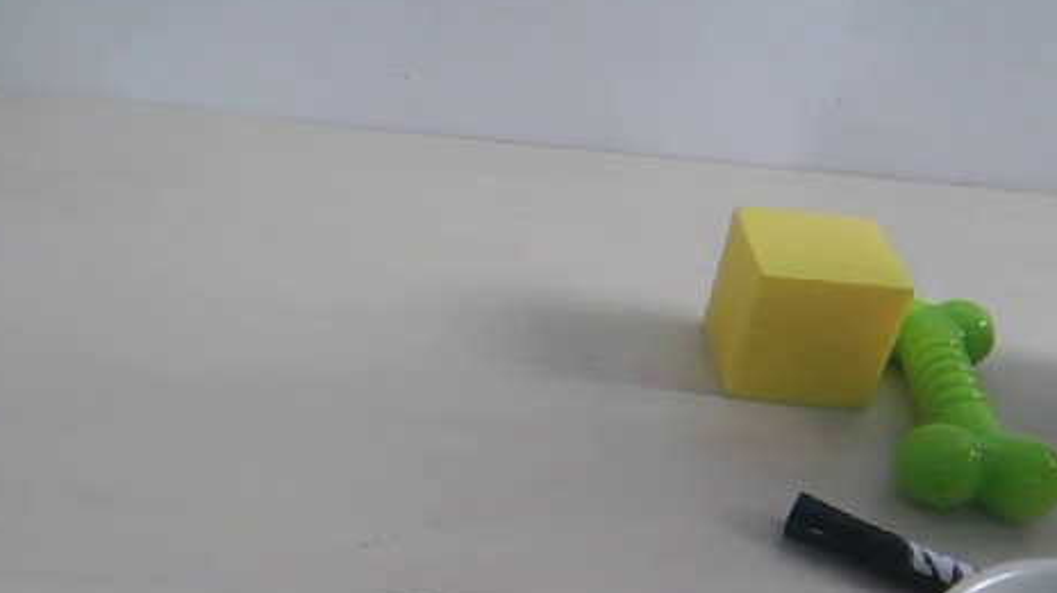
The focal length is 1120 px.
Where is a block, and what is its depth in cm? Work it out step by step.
Position in the image: (812, 294)
Edge pixels: (710, 297), (904, 319)
Size in pixels = √((904 - 710)² + (319 - 297)²) = 195 px
Actual size ≈ 8.0 cm
Depth = focal length · actual size / size in pixels = 1120 · 8.0 / 195 = 45.9 cm
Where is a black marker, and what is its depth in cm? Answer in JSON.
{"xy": [817, 523], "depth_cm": 38.5}
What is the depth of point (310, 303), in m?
0.503
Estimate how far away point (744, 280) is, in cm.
45.5
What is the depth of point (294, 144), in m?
0.651
